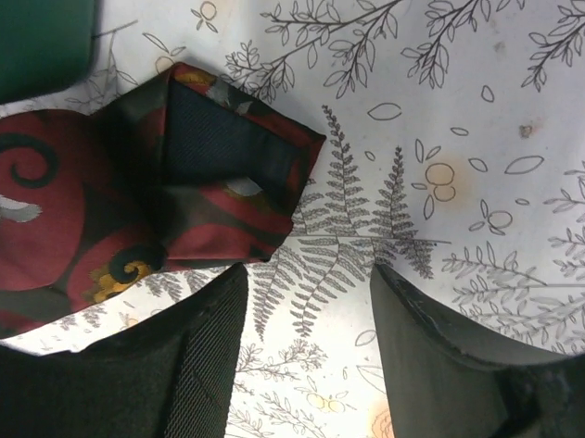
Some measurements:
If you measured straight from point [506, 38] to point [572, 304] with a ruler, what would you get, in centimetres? 8.8 centimetres.
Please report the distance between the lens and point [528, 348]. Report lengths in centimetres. 7.1 centimetres.
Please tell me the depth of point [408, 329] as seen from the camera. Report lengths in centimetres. 9.2 centimetres.
